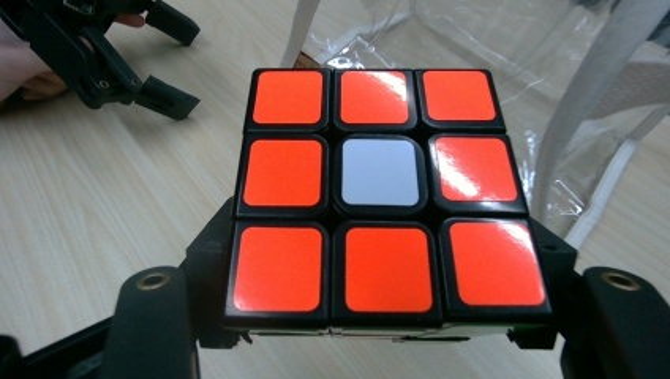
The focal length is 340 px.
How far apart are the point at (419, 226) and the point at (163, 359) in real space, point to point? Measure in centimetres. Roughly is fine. About 5 cm
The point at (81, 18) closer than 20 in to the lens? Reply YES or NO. YES
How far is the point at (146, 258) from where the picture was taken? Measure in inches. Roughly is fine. About 8 in
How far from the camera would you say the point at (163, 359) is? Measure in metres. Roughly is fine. About 0.05 m
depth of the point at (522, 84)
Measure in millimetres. About 320 mm
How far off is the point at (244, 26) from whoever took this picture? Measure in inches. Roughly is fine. About 14 in
